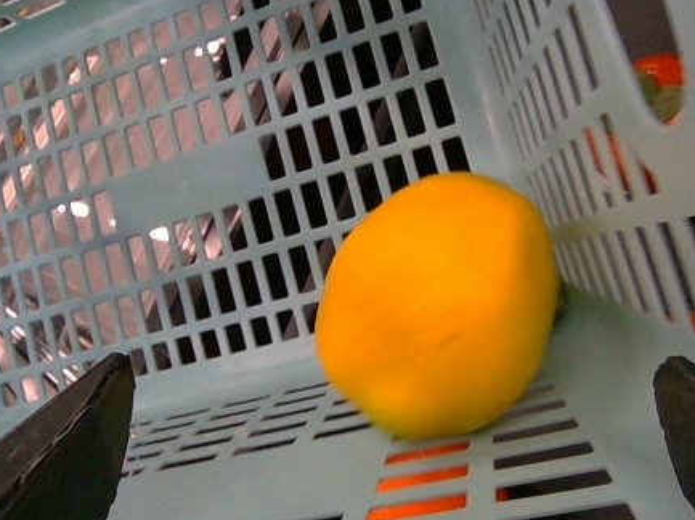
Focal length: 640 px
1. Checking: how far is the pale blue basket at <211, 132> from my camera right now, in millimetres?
about 323mm
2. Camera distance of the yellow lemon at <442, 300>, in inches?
about 7.1in
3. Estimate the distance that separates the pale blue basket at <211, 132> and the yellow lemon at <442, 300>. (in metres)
about 0.185m
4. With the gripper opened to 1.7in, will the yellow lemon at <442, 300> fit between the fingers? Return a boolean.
false
